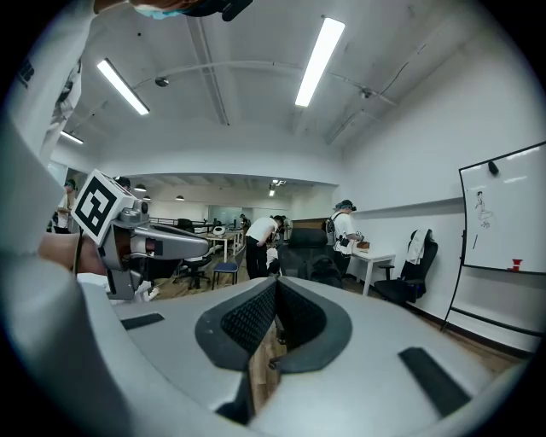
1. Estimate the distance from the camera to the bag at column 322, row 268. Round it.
Around 0.8 m.
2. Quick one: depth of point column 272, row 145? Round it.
Around 2.7 m.
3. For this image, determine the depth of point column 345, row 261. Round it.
Around 1.7 m.
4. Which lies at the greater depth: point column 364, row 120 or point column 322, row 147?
Point column 322, row 147.
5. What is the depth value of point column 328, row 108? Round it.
Around 1.9 m.
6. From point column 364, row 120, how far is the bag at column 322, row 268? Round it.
Around 2.7 m.
